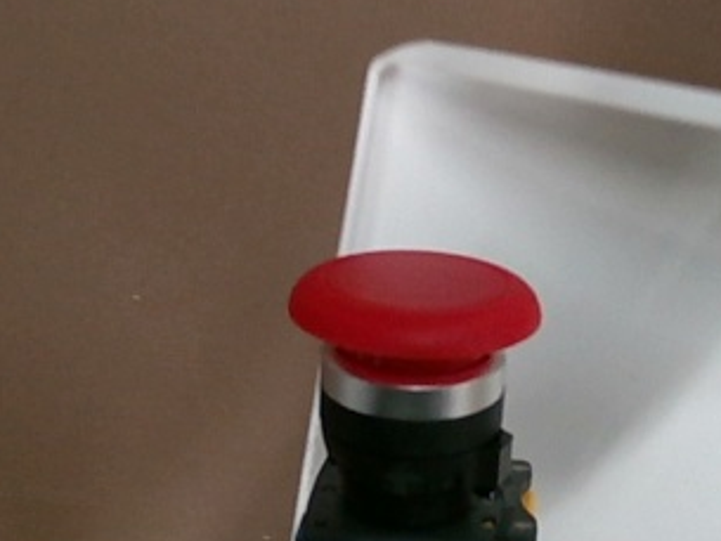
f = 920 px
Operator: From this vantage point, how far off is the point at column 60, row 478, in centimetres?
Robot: The point at column 60, row 478 sits about 37.6 cm away.
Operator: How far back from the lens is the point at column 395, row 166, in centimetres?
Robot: 31.2 cm, roughly.
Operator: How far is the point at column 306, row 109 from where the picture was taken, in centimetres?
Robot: About 33.1 cm from the camera.
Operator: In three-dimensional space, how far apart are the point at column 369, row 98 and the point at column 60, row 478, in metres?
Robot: That's roughly 0.196 m.
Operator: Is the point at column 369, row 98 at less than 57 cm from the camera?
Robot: yes
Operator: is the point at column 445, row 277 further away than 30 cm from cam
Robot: no
